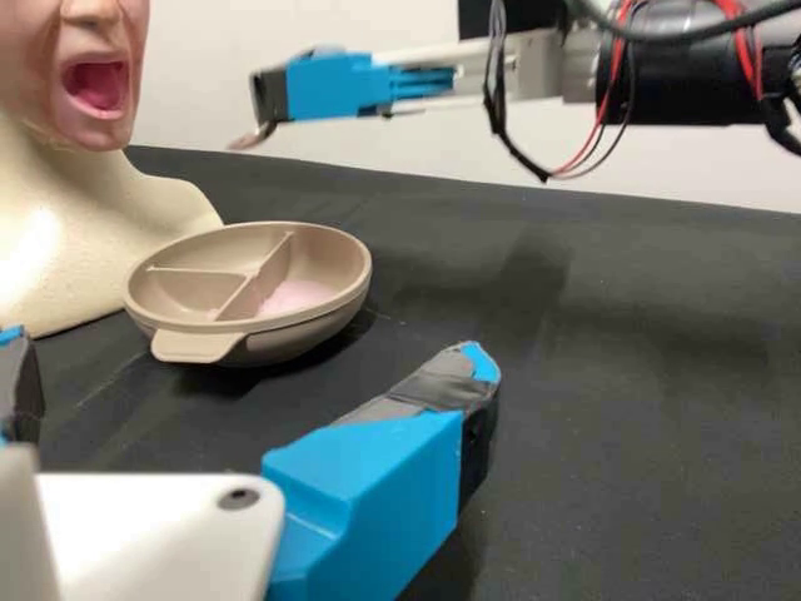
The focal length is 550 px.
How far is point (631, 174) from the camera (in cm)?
62.1
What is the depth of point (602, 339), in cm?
37.7
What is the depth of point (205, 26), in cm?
76.6
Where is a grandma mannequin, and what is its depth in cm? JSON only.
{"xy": [81, 215], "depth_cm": 42.7}
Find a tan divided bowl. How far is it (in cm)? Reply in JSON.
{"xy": [195, 294], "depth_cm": 41.7}
